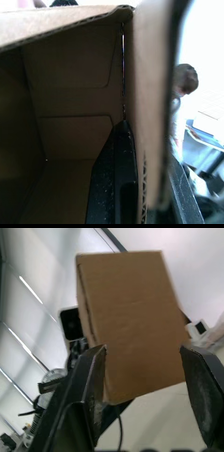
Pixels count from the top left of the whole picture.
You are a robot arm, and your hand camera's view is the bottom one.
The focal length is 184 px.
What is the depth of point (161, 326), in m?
0.118
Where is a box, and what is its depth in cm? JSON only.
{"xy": [132, 316], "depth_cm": 11.5}
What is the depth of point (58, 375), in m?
0.287
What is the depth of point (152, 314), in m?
0.118
